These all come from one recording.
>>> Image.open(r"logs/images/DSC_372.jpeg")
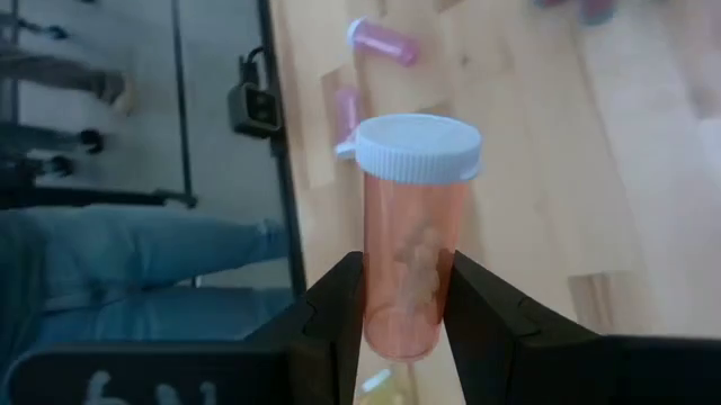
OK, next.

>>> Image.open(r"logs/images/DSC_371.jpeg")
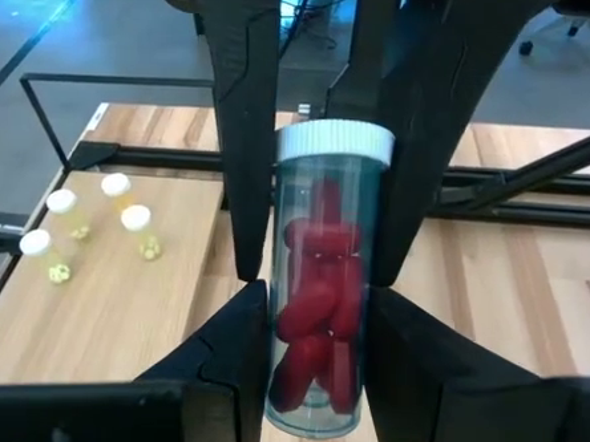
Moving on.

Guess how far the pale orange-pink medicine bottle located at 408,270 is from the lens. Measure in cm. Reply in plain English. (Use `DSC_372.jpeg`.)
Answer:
8.5 centimetres, roughly.
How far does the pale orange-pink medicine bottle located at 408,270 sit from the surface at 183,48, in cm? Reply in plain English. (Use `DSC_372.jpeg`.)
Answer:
I'd say 237.9 centimetres.
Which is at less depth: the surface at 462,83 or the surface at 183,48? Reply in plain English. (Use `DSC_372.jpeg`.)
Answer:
The surface at 462,83 is the nearer one.
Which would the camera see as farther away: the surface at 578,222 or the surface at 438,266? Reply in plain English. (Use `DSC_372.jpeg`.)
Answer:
The surface at 578,222, by depth.
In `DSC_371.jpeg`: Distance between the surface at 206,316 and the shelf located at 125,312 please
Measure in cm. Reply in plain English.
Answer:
It comes to 8.5 centimetres.
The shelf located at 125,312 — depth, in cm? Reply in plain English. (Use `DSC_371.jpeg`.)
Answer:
40.1 centimetres from the camera.
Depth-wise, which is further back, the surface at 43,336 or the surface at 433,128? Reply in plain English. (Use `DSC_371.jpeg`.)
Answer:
The surface at 43,336 is the more distant one.
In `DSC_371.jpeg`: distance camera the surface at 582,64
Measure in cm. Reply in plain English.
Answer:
It's 222.7 centimetres away.
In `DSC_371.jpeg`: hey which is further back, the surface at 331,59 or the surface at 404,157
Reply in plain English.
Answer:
My answer is the surface at 331,59.
